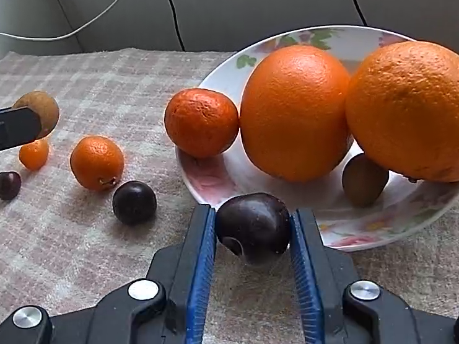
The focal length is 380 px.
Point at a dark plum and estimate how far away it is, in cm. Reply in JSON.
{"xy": [253, 227], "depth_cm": 11.2}
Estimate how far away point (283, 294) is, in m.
0.173
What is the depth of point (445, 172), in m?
0.140
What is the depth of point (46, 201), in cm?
25.4
